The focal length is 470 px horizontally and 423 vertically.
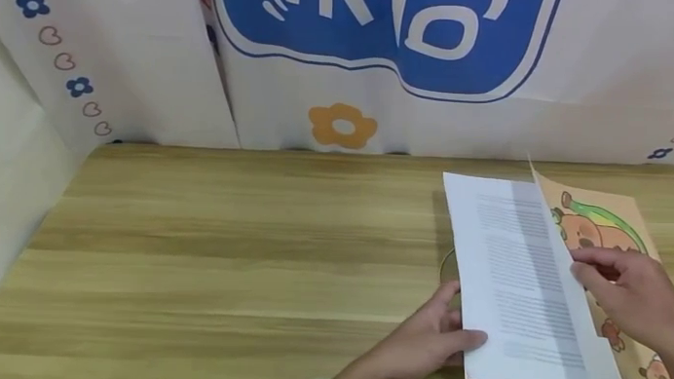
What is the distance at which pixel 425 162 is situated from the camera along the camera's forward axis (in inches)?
28.80

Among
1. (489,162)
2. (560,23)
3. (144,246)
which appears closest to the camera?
(560,23)

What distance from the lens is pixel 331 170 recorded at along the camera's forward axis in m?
0.717

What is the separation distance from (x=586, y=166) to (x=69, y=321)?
72.7cm

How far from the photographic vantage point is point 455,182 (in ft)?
2.008

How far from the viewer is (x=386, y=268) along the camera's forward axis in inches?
23.44

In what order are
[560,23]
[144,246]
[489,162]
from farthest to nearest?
1. [489,162]
2. [144,246]
3. [560,23]

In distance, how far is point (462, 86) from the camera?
1.852ft

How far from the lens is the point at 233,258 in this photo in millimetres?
611

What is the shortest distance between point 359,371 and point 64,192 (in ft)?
1.703

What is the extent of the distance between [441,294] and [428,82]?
28.4 cm

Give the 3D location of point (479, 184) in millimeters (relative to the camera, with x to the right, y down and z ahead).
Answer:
(192, -7, 620)

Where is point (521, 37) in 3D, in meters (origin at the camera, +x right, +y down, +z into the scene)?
(0.209, -0.191, 0.504)

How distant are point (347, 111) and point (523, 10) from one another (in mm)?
273

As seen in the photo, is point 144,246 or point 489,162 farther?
point 489,162

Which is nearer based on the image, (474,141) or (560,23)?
(560,23)

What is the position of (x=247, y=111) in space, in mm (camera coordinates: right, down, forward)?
(-128, -127, 685)

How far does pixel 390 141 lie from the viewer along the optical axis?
72.4 cm

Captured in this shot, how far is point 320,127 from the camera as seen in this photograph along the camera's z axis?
0.695 m

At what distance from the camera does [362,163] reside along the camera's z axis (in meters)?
0.731

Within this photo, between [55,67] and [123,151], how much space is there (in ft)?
0.541

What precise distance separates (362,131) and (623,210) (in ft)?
1.288
